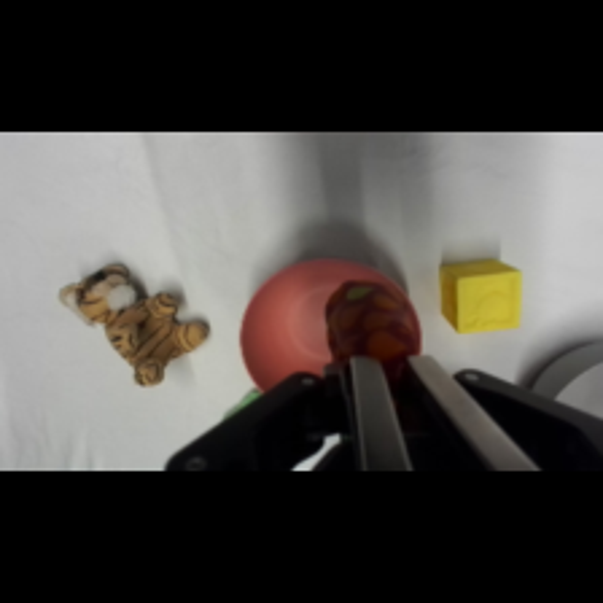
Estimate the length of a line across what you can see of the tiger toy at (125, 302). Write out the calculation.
Actual span ≈ 12.1 cm
Edges: (97, 272), (176, 356)
Span in the image = √((176 − 97)² + (356 − 272)²) = 115 px
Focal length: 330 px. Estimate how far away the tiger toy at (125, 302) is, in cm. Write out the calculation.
Depth = focal length × actual span / span in the image = 330 × 12.1 / 115 = 34.7 cm
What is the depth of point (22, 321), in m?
0.40
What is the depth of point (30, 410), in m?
0.44
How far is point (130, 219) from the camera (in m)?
0.35
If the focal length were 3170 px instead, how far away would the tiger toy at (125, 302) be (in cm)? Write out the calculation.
Depth = focal length × actual span / span in the image = 3170 × 12.1 / 115 = 333.5 cm
